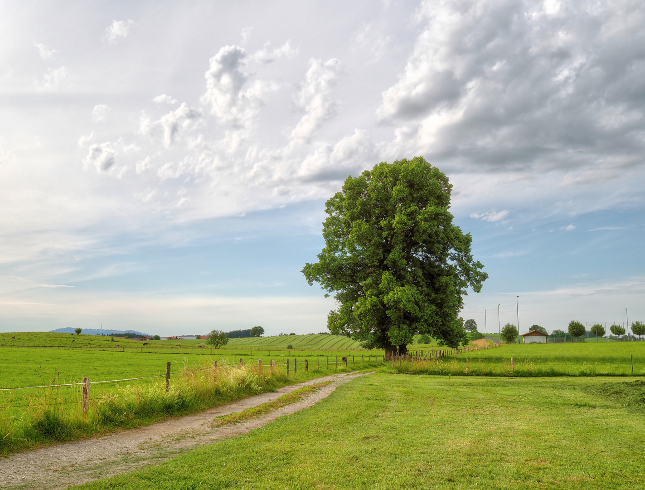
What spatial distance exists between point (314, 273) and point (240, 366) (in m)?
14.7

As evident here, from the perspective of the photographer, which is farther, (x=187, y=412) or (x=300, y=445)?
(x=187, y=412)

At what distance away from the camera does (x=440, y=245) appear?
3316cm

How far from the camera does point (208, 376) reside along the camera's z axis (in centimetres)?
1625

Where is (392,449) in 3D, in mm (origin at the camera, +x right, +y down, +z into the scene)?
(1400, 4078, 8281)

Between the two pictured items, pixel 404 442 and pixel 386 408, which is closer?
pixel 404 442

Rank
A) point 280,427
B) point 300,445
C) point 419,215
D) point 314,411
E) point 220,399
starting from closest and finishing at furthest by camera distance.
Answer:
point 300,445 < point 280,427 < point 314,411 < point 220,399 < point 419,215

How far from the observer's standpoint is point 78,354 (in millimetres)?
59906

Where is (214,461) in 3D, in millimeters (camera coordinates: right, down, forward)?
(-1961, 3926, 7555)

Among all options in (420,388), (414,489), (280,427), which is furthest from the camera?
(420,388)

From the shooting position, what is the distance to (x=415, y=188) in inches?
1325

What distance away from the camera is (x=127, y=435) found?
1048 centimetres

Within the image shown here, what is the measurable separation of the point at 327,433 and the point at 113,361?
4766 centimetres

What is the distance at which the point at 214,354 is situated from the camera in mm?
70812

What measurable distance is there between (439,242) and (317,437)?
26.1m

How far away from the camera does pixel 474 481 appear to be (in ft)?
21.3

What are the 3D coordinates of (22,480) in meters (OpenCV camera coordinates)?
(-5.03, 3.95, 6.96)

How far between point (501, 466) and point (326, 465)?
3035mm

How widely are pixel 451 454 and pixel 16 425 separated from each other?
960cm

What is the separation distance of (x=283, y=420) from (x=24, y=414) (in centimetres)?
638

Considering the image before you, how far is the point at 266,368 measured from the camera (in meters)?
22.0

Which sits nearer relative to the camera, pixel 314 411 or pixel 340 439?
pixel 340 439

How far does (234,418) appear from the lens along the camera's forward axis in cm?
1210
